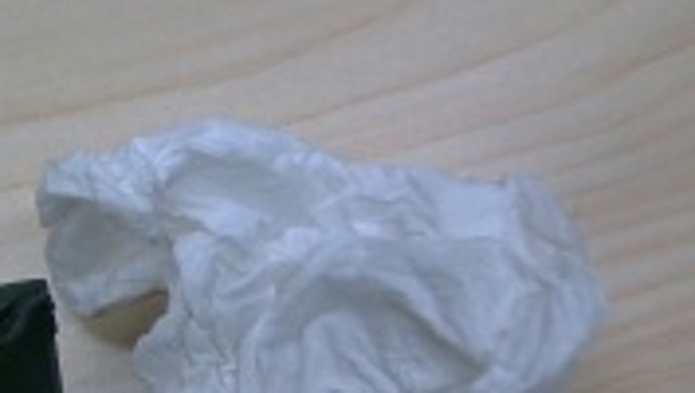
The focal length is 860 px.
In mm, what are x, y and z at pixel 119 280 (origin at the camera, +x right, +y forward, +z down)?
(-37, 140, 14)

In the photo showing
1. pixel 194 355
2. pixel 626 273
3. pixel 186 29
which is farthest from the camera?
pixel 186 29

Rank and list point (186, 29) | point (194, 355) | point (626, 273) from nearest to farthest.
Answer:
point (194, 355), point (626, 273), point (186, 29)

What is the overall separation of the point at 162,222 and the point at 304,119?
43mm

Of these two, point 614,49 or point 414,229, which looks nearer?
point 414,229

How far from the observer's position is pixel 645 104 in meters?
0.168

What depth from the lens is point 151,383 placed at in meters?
0.123

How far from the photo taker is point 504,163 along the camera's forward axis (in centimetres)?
16.1

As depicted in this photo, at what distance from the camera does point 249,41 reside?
0.569 feet

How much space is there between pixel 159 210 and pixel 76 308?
2.6 cm

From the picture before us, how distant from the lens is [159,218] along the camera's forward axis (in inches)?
5.13

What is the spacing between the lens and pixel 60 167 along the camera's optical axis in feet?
0.424

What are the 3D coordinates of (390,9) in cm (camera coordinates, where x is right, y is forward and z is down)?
(0.9, 17.8, -3.8)

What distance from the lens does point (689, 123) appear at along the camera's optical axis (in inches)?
6.54

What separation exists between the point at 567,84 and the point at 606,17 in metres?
0.020

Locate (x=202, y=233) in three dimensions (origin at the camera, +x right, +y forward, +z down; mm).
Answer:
(-22, 131, 6)

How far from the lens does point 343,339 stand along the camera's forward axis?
0.127 meters

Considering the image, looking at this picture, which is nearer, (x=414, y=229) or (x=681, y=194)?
(x=414, y=229)

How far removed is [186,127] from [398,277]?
39 millimetres

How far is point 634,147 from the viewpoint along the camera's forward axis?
16.3 centimetres

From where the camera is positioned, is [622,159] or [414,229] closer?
[414,229]

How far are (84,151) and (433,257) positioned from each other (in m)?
0.072
